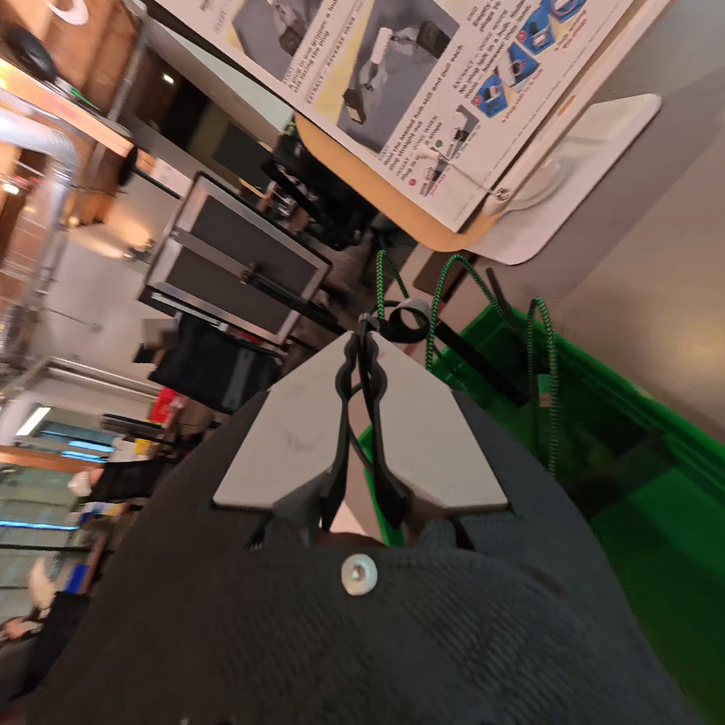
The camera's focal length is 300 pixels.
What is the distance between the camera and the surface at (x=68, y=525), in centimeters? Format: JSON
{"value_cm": 483.7}

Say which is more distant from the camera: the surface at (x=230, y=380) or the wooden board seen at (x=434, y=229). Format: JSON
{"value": "surface at (x=230, y=380)"}

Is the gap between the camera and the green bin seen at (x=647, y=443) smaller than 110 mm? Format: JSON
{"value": false}

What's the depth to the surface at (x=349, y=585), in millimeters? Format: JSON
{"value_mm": 50}

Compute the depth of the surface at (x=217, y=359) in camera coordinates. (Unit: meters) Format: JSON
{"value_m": 1.741}

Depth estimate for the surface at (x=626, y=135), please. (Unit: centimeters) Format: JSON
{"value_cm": 34.5}

